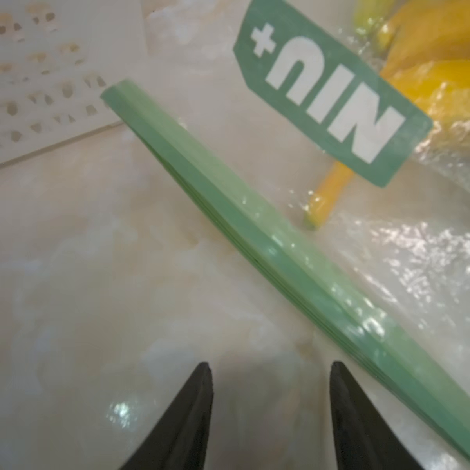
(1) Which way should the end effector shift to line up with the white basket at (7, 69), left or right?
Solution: Left, that's it.
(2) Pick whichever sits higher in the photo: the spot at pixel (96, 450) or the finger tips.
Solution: In the photo, the finger tips appear higher than the spot at pixel (96, 450).
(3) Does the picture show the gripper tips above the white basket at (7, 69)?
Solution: No.
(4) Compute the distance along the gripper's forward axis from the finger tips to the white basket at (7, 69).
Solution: Approximately 4.0 centimeters.
